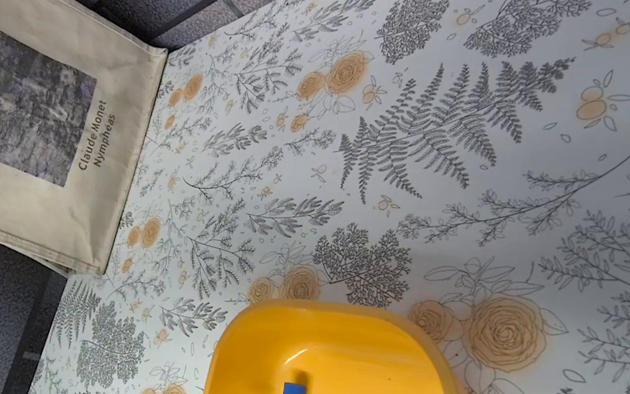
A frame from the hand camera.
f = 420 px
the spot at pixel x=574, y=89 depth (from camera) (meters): 0.30
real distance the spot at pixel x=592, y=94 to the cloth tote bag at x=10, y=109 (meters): 0.60
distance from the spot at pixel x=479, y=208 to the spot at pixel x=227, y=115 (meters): 0.31
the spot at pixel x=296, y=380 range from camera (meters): 0.30
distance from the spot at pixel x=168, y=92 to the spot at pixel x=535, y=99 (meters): 0.48
